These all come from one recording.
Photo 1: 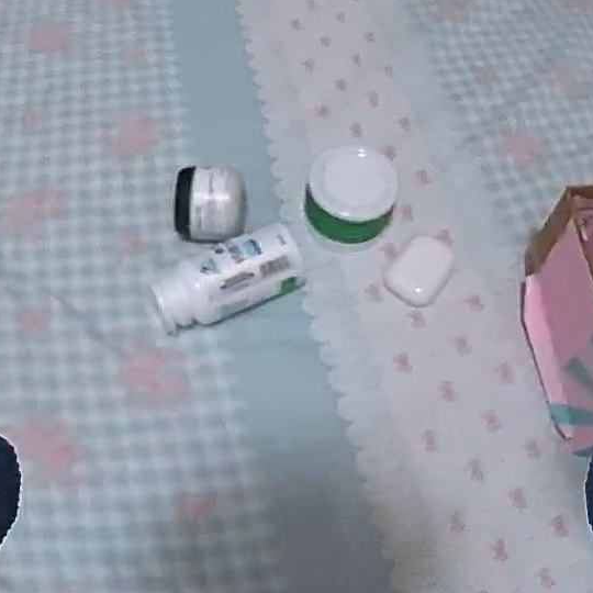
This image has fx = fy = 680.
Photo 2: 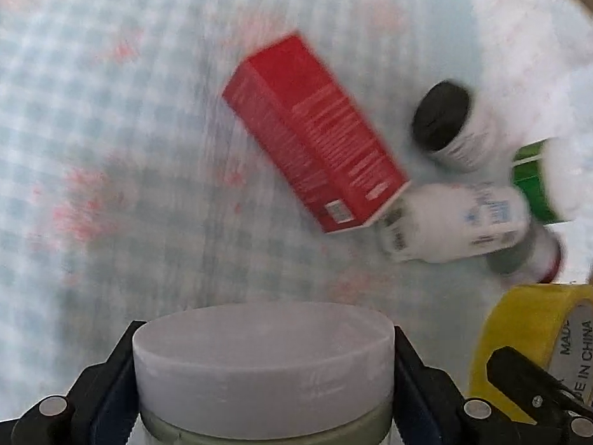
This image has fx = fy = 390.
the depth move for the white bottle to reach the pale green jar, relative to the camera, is closer
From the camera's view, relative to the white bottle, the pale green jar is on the left.
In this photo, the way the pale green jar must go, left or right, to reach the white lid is right.
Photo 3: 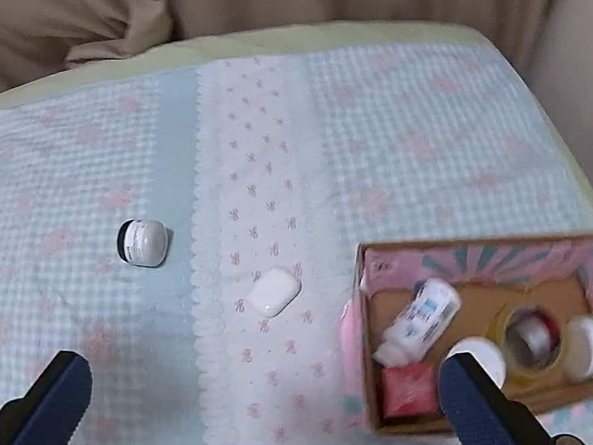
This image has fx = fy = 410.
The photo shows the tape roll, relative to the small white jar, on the right.
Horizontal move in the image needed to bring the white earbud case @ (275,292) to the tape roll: right.
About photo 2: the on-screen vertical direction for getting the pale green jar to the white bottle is up
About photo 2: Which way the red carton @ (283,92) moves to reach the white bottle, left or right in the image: right.
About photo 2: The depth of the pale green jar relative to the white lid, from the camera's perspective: closer.
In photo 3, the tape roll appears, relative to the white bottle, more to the right.
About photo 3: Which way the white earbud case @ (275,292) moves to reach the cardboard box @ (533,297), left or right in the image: right.
